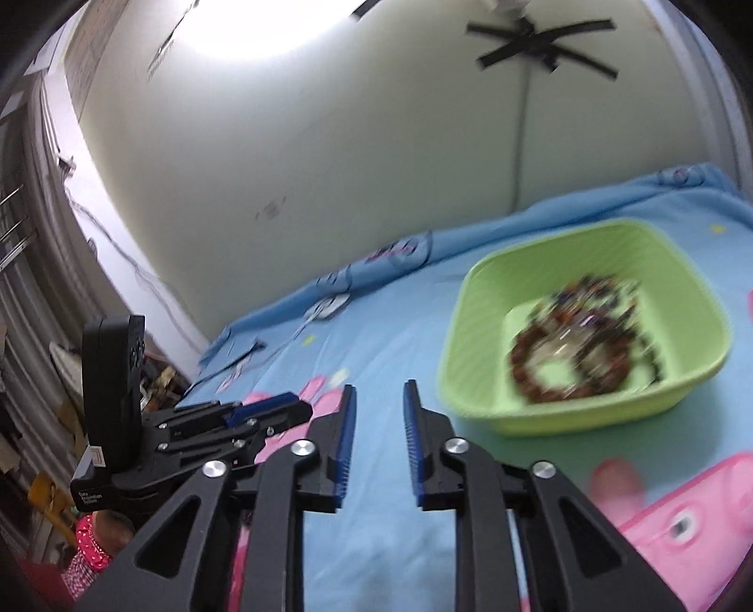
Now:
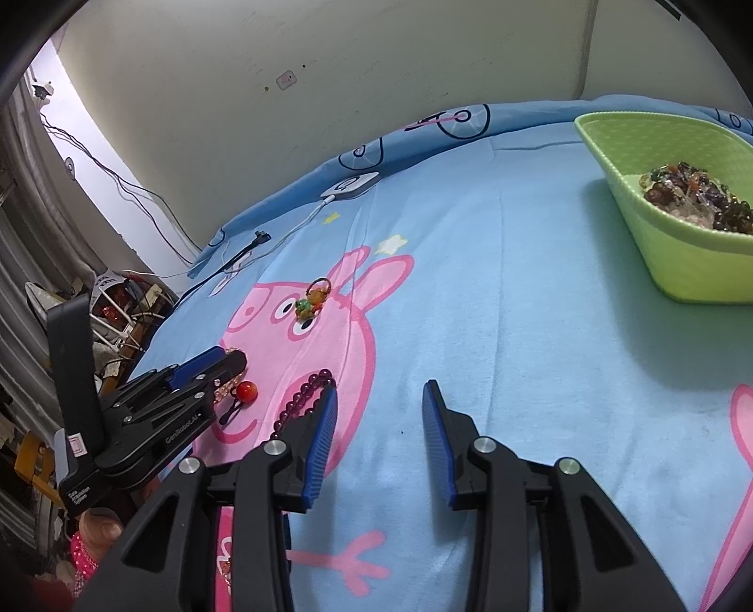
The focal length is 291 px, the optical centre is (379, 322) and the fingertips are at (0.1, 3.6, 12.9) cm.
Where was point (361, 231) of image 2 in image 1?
[324, 359]
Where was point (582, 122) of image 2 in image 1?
[475, 270]
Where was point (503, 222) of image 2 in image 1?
[425, 358]
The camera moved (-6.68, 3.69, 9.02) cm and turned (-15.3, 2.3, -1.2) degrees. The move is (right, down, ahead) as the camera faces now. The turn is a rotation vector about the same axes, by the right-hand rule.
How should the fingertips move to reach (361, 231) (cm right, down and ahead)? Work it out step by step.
In image 1: (324, 359)
Lens distortion: small
Corrected for the turn = (324, 359) rotated by (15.3, -2.3, 1.2) degrees = (312, 279)
Shift in x = 312 - 361 = -49 px
Pixels from centre = 312 - 379 = -67 px
Depth = (focal length * move right - pixels from centre * move ahead) / shift = (291 * (-6.68) - (-67) * 9.02) / (-49) = (-1943.88 - (-604.34)) / (-49) = -1339.54 / (-49) = 27.3 cm
Right of the camera ≈ -1.8 cm
Down from the camera ≈ -8.8 cm
From the fingertips = (right, down, depth) - fingertips = (-1.8, -8.8, 27.3) - (0.1, 3.6, 12.9) = (-1.9, -12.4, 14.4) cm
Between the fingers? no
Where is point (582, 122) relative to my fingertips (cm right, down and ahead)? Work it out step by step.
In image 1: (475, 270)
Lens distortion: too large to triangulate
Depth ≈ 13.1 cm
Right of the camera ≈ 14.5 cm
Down from the camera ≈ -14.3 cm
From the fingertips = (right, down, depth) - fingertips = (14.5, -14.3, 13.1) - (0.1, 3.6, 12.9) = (14.4, -17.9, 0.2) cm
Between the fingers? no
